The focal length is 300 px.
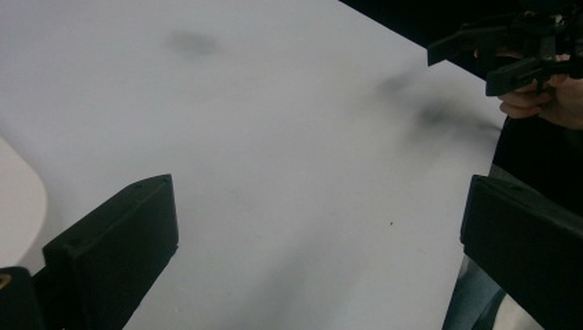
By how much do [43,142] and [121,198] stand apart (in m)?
0.177

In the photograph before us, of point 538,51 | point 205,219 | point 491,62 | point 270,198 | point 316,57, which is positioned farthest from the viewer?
point 316,57

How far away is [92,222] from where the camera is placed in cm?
6.3

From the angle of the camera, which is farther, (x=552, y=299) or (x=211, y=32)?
(x=211, y=32)

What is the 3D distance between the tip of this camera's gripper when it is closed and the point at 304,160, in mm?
146

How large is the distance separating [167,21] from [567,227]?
1.309 feet

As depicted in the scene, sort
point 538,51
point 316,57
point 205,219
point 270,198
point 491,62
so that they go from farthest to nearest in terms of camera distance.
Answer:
1. point 316,57
2. point 491,62
3. point 538,51
4. point 270,198
5. point 205,219

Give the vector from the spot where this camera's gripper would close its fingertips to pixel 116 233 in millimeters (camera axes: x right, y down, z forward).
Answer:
(-48, 8, -50)

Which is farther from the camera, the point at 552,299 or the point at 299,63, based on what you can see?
the point at 299,63

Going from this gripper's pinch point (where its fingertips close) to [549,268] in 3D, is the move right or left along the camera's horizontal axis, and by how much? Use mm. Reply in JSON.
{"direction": "right", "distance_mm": 45}

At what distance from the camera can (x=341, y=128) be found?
12.04 inches

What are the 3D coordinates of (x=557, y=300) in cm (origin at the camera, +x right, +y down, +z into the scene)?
(5.6, 2.9, 6.2)

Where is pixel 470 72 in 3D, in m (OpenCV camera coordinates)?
(0.337, -0.172, 0.551)

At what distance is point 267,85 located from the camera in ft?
1.045

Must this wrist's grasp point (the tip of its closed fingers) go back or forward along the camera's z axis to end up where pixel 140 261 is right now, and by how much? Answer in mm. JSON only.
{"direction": "back", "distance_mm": 41}

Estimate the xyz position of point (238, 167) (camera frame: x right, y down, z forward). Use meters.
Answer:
(-0.040, 0.002, 0.232)

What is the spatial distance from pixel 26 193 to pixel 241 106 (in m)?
0.176

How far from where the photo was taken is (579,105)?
30.0 cm

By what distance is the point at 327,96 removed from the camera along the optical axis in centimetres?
33.9

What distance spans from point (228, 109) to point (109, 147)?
0.343ft

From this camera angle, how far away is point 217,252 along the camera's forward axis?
0.596ft

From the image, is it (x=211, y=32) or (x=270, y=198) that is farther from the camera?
(x=211, y=32)

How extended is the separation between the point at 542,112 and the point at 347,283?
318 mm

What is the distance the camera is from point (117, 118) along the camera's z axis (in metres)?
0.230

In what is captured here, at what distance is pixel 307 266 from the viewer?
0.632 feet

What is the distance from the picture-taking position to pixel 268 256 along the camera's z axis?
18.9cm

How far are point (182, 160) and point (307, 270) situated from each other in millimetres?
120
